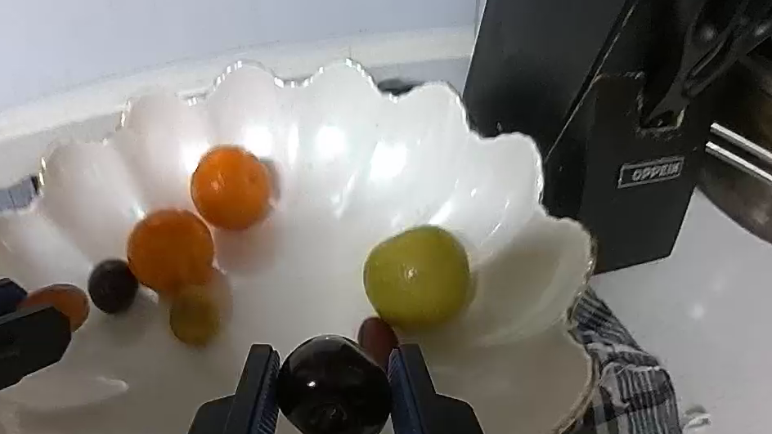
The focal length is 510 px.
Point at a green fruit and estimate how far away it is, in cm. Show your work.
Location: (414, 276)
Edge pixels: (371, 302), (469, 259)
Size in the image = sqrt((469 - 371)^2 + (302 - 259)^2) = 107 px
True size ≈ 4.7 cm
Distance = focal length * true size / size in the image = 510 * 4.7 / 107 = 22.4 cm
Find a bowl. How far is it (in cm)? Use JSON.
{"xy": [531, 184], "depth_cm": 21.8}
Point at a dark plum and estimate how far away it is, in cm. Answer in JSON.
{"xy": [334, 403], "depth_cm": 10.9}
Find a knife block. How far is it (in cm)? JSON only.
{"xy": [581, 51], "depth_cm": 18.0}
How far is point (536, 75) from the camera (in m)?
0.222
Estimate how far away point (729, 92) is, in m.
0.233
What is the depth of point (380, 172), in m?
0.283
